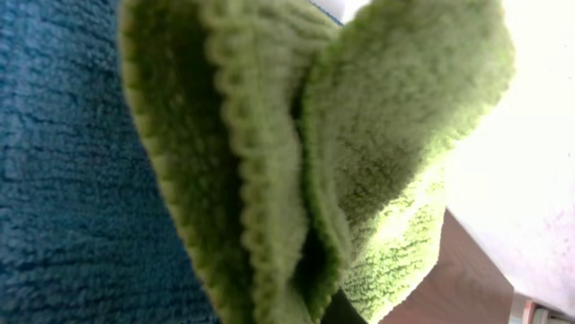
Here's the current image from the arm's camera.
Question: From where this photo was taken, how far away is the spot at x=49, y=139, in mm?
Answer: 62 mm

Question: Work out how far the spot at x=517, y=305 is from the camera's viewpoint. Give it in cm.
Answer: 109.5 cm

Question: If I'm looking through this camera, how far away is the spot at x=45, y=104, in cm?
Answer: 6.0 cm

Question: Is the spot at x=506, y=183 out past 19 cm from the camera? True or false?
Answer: true

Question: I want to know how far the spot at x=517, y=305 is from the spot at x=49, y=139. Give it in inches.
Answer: 58.5 in

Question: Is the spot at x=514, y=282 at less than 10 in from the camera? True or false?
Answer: false

